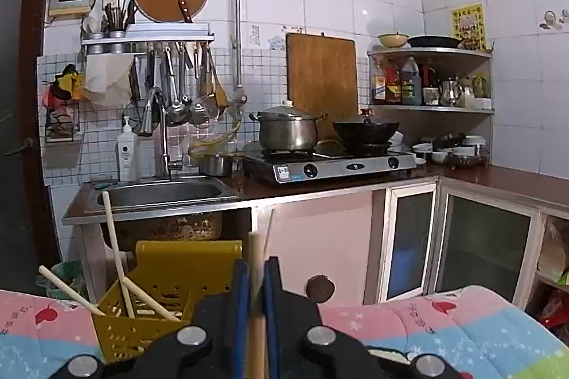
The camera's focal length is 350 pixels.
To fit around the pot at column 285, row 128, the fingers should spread 23.0 cm.
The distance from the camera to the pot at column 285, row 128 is 138.1 cm.
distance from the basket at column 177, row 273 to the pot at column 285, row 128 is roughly 110.2 cm
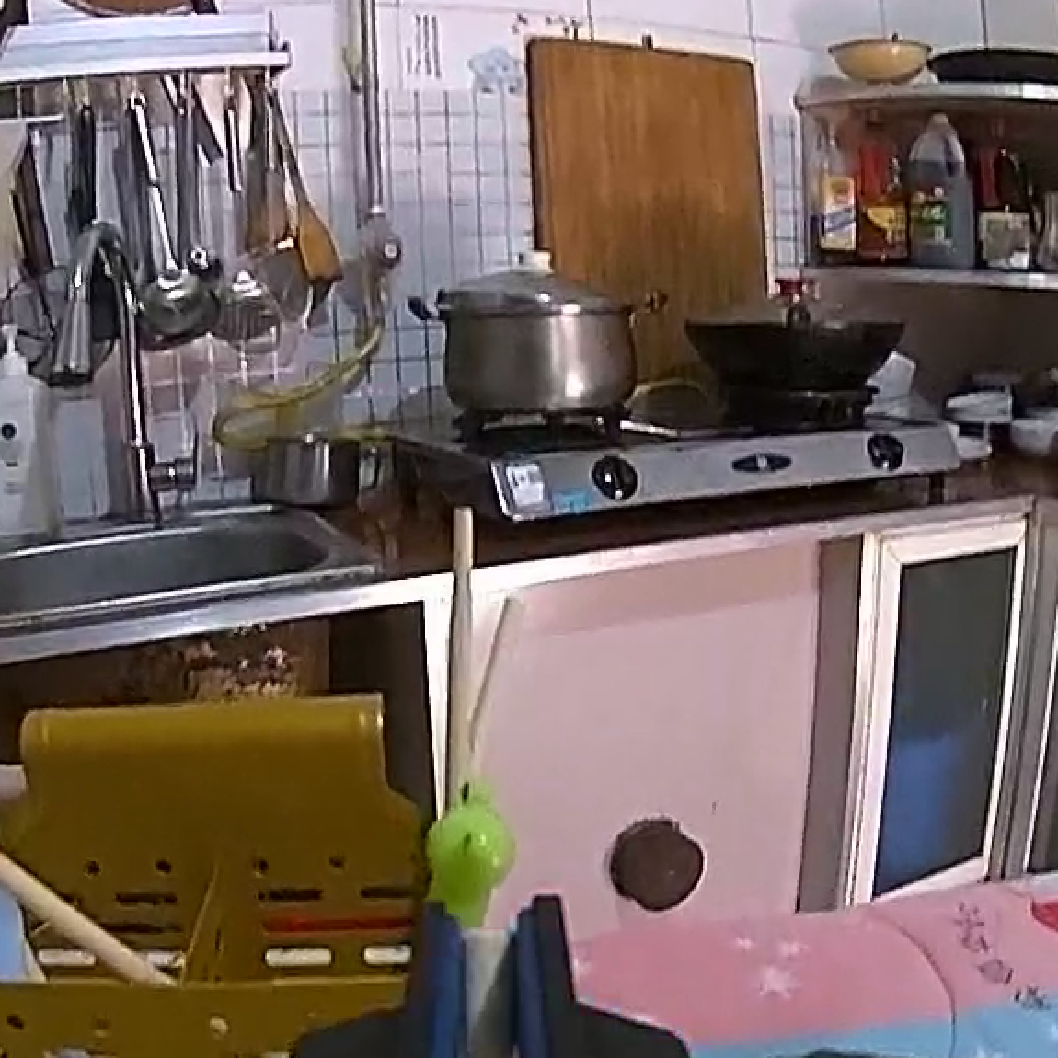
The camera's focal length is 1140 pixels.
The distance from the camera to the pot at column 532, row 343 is 132.9 cm.
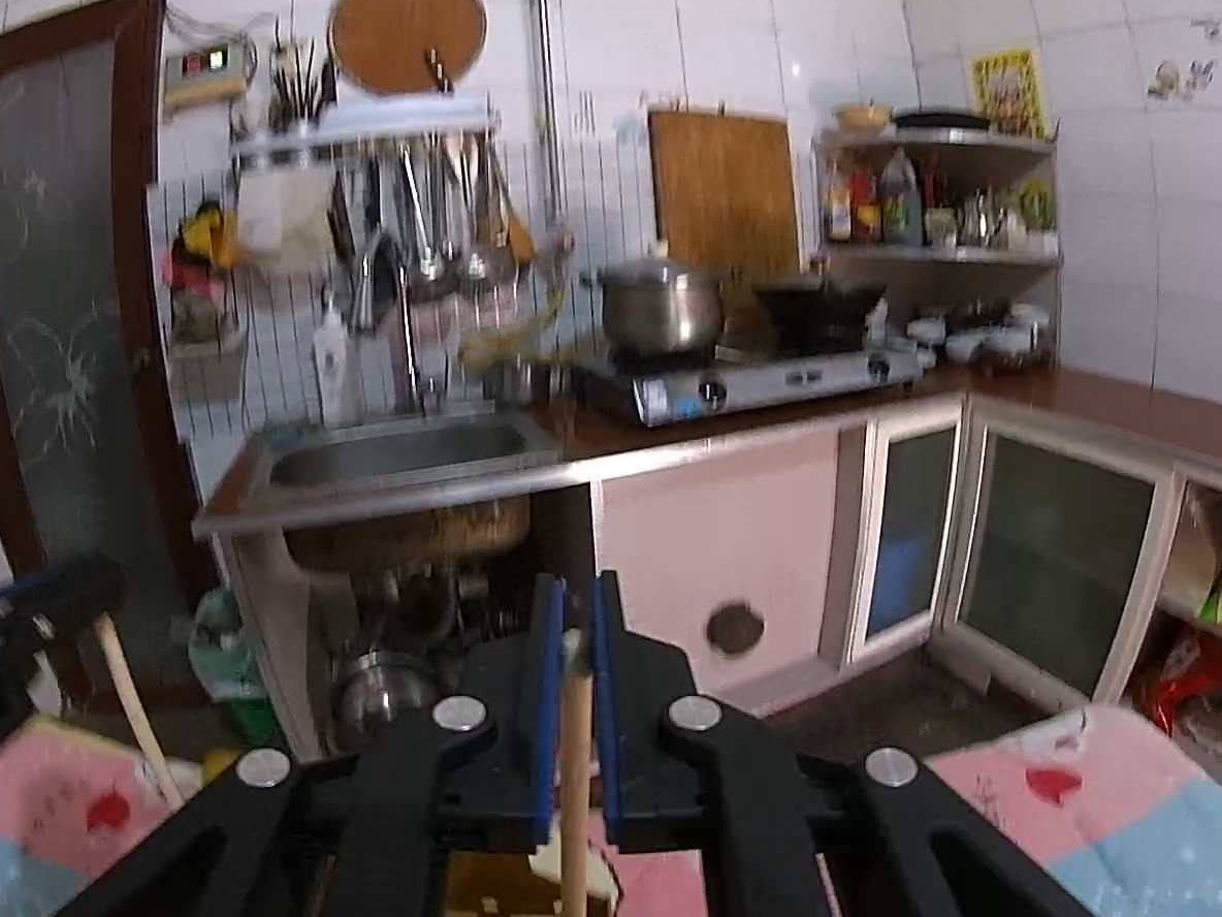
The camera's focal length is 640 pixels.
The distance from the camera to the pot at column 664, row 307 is 116.8 cm.
